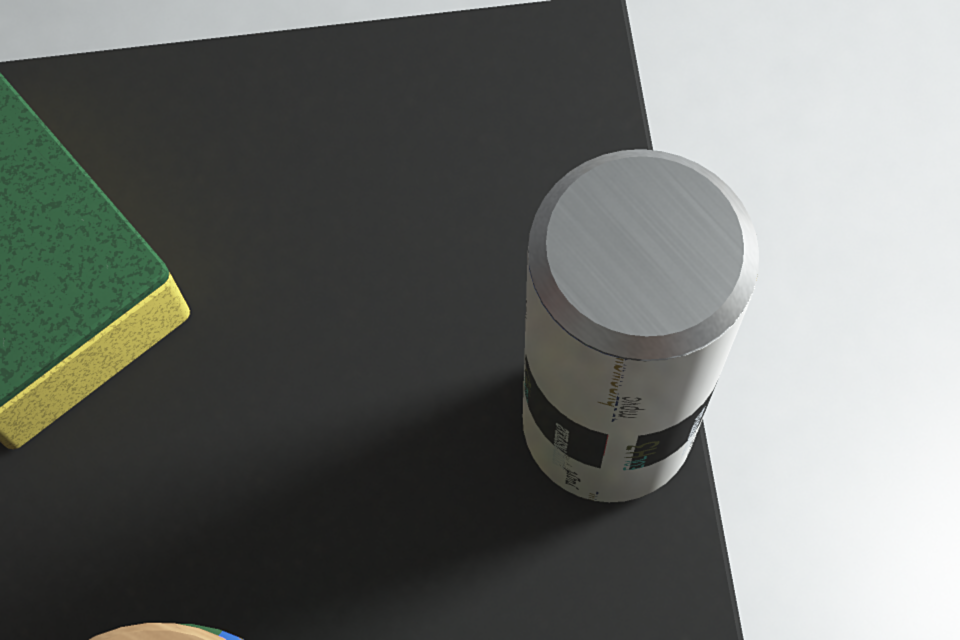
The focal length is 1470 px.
Given the spot at <232, 605> and the spot at <533, 295>, return the one farther from the camera. Format: JSON Answer: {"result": "spot at <232, 605>"}
Please tell me whether the spot at <606, 46> or the can at <630, 318> is farther from the camera. Format: JSON Answer: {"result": "spot at <606, 46>"}
how far is it the spot at <606, 46> to the can at <630, 318>
(Unit: cm) Format: JSON Answer: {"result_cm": 20.5}
distance camera the spot at <631, 358>
(Unit: cm) Format: JSON Answer: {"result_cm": 32.8}
Could you work out the distance between the spot at <533, 295> and the spot at <939, 562>, in cm? Format: JSON Answer: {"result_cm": 97.3}
Give me the depth of the spot at <800, 503>. (Unit: cm) Format: JSON Answer: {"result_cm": 123.7}
What's the camera's distance to the spot at <939, 562>, in cm? Format: JSON Answer: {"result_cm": 121.7}
